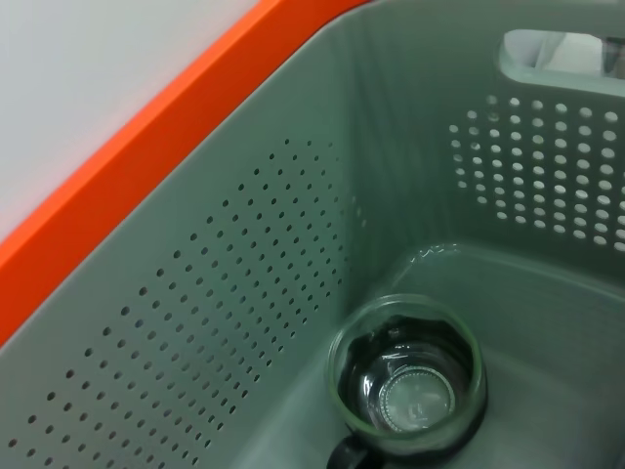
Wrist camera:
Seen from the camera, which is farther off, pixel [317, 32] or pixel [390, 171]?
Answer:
pixel [390, 171]
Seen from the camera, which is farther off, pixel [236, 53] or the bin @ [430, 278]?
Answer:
the bin @ [430, 278]
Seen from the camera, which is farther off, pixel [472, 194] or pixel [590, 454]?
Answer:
pixel [472, 194]
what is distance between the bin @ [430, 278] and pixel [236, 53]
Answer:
about 0.191m
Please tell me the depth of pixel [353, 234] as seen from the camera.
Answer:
about 0.330m
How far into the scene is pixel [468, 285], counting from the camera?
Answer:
about 0.349m
